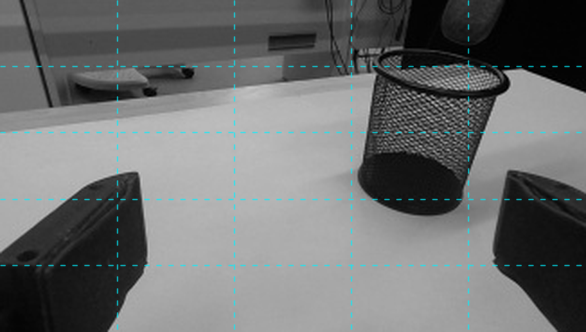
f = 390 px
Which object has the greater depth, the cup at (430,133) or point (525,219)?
The cup at (430,133).

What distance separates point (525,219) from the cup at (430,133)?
7.1 inches.

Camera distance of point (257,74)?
88.6 inches.

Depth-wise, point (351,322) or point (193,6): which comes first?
Point (351,322).

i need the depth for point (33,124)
15.8 inches.

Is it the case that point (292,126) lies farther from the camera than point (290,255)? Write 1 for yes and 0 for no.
1

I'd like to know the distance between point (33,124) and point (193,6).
41.8 inches.

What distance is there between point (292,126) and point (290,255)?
7.2 inches.

